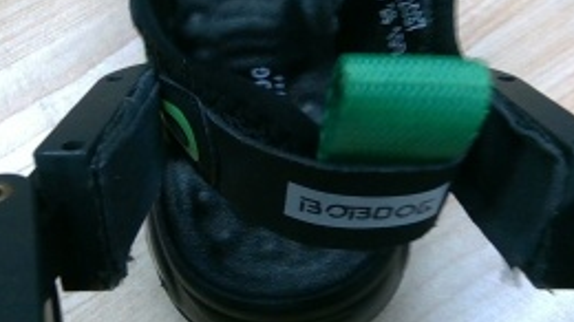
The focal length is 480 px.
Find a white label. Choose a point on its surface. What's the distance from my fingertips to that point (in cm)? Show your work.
Where the fingertips would meet: pixel (292, 89), depth ≈ 10.8 cm
White label: pixel (321, 208), depth ≈ 7.9 cm
Ahead = object depth − fingertip depth = 7.9 − 10.8 = -2.9 cm
Right of the fingertips ≈ 0.3 cm
Down from the fingertips ≈ 2.1 cm
Straight-line distance = √(ahead² + right² + down²) = √((-2.9)² + 0.3² + 2.1²) = 3.6 cm
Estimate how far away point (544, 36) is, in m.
0.165
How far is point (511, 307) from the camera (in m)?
0.132
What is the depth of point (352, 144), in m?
0.075
